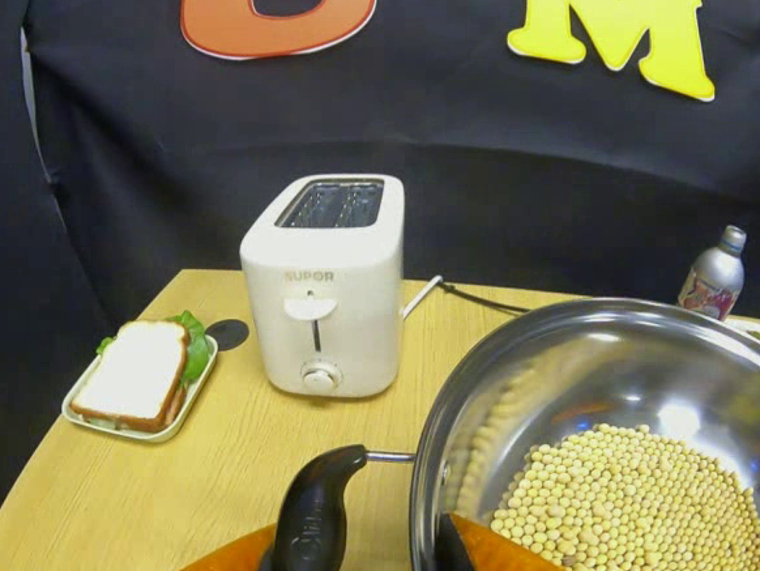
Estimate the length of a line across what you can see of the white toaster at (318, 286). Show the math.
Actual size ≈ 11.1 cm
Opposite edges: (247, 286), (401, 286)
Apparent size = 401 − 247 = 154 px
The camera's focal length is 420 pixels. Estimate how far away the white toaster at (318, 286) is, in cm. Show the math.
Distance = focal length × actual size ÷ apparent size = 420 × 11.1 ÷ 154 = 30.3 cm
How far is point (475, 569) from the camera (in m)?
0.107
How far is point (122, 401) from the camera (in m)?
0.301
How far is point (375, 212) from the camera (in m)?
0.332
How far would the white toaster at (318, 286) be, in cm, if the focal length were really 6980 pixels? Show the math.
Distance = focal length × actual size ÷ apparent size = 6980 × 11.1 ÷ 154 = 503.1 cm
